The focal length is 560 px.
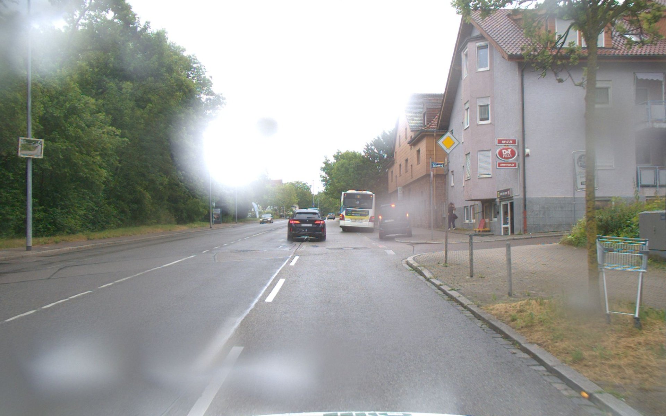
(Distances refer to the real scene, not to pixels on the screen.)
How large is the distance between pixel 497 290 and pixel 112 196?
3601cm

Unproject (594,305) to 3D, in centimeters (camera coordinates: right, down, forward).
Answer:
(313, 118, 685)

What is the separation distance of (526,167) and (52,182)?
26.5 meters

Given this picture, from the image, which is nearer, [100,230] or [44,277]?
[44,277]

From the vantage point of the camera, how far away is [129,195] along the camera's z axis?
43.8 metres

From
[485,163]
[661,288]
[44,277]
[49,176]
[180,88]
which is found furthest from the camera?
[180,88]

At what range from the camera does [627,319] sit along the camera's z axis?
645 centimetres

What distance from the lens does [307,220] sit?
1047 inches

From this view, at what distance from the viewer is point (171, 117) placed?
4183 centimetres

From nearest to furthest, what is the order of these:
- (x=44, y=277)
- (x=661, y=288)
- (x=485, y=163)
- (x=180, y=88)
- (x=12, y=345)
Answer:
(x=12, y=345) < (x=661, y=288) < (x=44, y=277) < (x=485, y=163) < (x=180, y=88)

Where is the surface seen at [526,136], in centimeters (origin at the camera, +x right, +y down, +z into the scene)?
(882, -306, 2635)

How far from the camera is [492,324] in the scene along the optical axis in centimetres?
759

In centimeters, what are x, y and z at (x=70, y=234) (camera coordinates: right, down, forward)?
(-1600, 172, 3340)

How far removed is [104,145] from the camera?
31.9 metres

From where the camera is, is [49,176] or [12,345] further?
[49,176]

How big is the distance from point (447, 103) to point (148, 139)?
2188 centimetres

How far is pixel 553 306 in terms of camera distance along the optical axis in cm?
732

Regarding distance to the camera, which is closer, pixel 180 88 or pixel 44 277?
pixel 44 277

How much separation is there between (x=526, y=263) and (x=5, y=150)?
21.4 meters

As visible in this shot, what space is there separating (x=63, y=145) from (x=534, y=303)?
25.1 meters

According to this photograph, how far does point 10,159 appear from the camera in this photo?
25.0 metres

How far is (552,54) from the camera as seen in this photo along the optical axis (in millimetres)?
8354

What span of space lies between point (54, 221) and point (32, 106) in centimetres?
882
